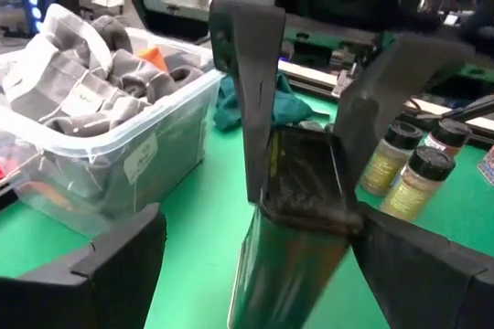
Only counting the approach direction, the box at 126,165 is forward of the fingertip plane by 0.161 metres.
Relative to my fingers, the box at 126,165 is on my left.
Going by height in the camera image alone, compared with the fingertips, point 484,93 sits higher.
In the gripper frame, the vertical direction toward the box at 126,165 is down.
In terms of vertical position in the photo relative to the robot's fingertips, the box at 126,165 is further up.
